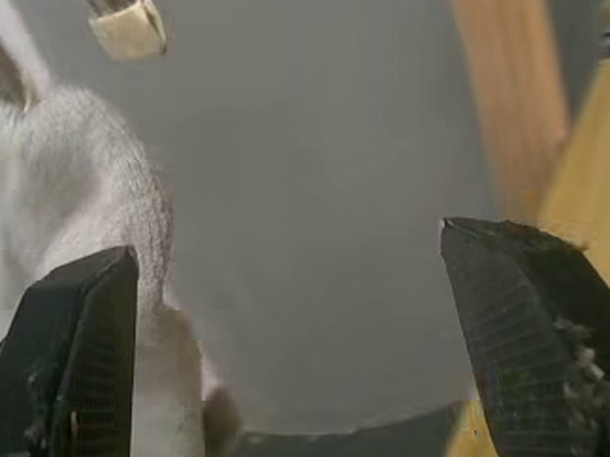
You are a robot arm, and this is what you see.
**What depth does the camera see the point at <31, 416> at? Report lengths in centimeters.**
6.4 cm.

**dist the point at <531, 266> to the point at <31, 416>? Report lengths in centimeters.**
5.3 cm.

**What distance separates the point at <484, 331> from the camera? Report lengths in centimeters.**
9.5 cm.

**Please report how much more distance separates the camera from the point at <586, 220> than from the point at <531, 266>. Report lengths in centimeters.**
30.4 cm.

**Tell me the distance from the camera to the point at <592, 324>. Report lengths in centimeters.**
7.4 cm.

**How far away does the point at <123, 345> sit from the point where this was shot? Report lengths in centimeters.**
9.0 cm.

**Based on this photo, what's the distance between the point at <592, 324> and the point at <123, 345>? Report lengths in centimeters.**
5.3 cm.

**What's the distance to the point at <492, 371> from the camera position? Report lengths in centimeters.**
9.2 cm.

